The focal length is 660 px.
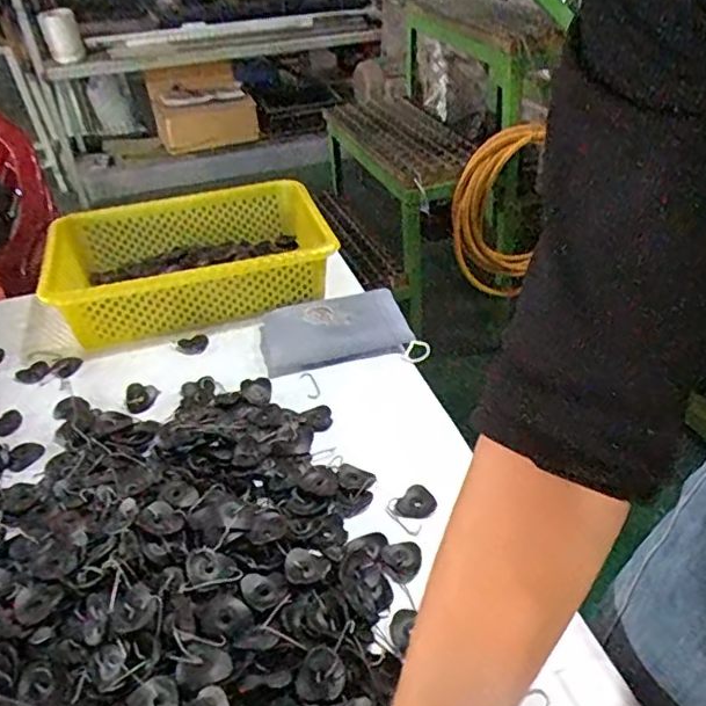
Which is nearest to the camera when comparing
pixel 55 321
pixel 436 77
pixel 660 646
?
pixel 660 646

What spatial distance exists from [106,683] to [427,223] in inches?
51.54

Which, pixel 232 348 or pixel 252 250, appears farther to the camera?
pixel 252 250

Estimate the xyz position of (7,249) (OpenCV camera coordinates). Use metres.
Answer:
(-0.538, -0.159, 1.080)

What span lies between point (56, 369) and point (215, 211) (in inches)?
14.03

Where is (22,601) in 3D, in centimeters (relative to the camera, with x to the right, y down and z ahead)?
(-25.1, 18.9, 51.0)

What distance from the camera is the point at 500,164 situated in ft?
5.03

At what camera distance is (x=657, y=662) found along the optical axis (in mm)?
434

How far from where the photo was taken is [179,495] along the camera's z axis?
0.58m

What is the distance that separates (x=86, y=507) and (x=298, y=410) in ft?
0.75

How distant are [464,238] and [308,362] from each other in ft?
3.08

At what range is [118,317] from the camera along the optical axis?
2.689 feet

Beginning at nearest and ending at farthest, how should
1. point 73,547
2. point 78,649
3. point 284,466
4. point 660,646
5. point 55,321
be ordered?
point 660,646
point 78,649
point 73,547
point 284,466
point 55,321

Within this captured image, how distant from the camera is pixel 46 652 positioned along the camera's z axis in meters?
0.48

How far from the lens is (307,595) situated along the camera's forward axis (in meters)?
0.49

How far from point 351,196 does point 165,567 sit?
5.988ft

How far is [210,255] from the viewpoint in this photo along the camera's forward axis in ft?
3.35

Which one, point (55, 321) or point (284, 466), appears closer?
point (284, 466)

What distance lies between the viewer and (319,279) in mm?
879

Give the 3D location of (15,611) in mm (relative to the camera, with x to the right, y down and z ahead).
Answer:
(-252, 194, 501)

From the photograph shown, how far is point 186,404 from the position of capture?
2.373 ft

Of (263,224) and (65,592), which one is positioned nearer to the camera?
(65,592)

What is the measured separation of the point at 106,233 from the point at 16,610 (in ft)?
2.04
